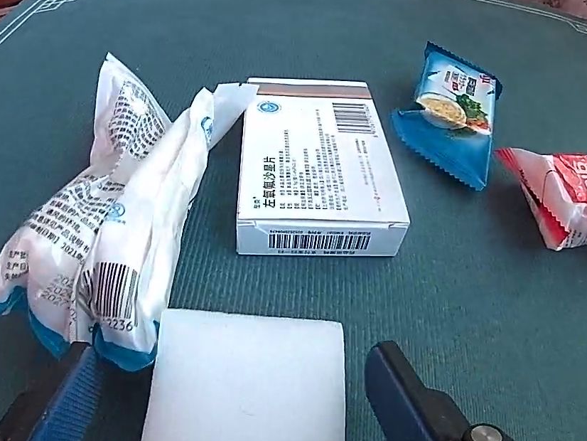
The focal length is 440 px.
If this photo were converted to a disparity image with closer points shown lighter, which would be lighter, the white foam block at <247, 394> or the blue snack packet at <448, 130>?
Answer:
the white foam block
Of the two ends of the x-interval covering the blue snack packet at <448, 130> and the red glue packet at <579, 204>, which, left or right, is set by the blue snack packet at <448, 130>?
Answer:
left
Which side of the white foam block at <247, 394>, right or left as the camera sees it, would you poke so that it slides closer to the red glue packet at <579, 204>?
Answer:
left
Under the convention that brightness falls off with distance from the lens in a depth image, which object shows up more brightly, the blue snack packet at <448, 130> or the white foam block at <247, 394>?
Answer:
the white foam block
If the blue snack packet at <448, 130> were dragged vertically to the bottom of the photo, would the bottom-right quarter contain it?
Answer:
yes
